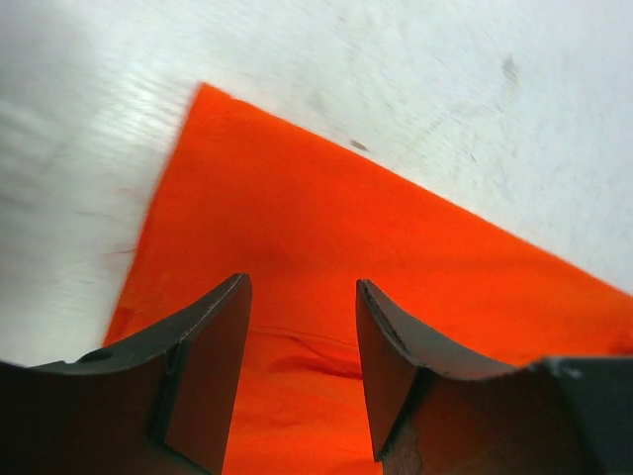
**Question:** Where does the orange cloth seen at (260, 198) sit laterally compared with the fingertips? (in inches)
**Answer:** In the left-right direction, the orange cloth seen at (260, 198) is displaced from the claw by 1.0 in left.

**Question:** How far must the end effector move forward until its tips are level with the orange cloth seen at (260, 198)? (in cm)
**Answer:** The orange cloth seen at (260, 198) lies ahead of the gripper tips, along the gripper axis, by 7.2 cm.

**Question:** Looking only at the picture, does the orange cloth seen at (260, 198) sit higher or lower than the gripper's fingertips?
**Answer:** In the picture, the orange cloth seen at (260, 198) appears higher than the gripper's fingertips.

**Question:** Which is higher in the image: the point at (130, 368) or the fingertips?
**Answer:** In the image, the fingertips appear higher than the point at (130, 368).

